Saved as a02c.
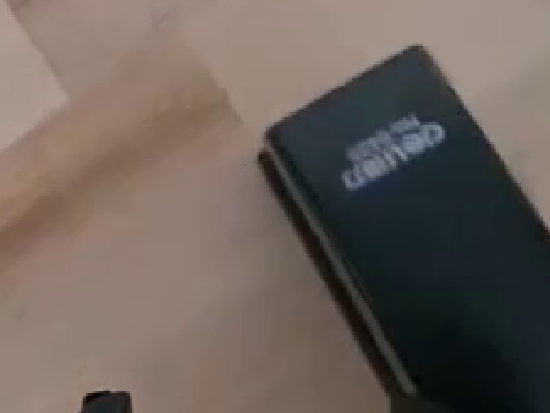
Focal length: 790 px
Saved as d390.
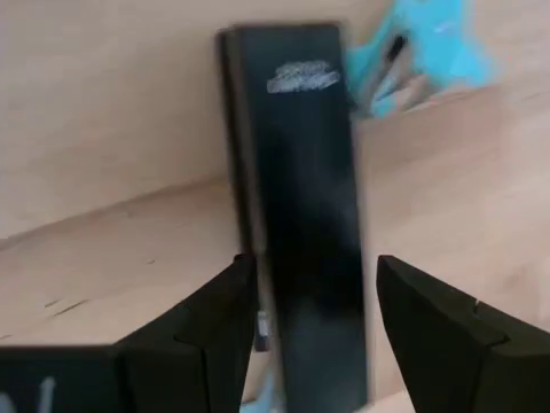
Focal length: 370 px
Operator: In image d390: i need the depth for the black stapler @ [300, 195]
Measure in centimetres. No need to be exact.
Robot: 10 centimetres
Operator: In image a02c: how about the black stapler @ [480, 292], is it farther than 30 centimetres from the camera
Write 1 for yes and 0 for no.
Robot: 0
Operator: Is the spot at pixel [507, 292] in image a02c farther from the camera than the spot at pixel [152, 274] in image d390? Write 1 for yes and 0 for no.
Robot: 0
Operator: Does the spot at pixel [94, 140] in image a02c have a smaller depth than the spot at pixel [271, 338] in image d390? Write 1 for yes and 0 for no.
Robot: 0
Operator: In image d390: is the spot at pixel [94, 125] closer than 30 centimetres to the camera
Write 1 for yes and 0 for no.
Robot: 1
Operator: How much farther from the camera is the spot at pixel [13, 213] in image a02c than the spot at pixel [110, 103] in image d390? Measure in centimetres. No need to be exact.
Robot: 4 centimetres
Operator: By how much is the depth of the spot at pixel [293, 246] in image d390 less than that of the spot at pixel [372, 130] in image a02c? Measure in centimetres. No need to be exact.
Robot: 3 centimetres
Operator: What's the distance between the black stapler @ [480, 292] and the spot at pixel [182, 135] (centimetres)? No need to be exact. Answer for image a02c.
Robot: 7 centimetres
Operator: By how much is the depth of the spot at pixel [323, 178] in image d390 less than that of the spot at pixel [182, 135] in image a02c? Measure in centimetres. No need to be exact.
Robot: 6 centimetres
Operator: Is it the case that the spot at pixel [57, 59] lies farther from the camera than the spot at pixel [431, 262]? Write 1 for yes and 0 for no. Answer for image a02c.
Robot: 1
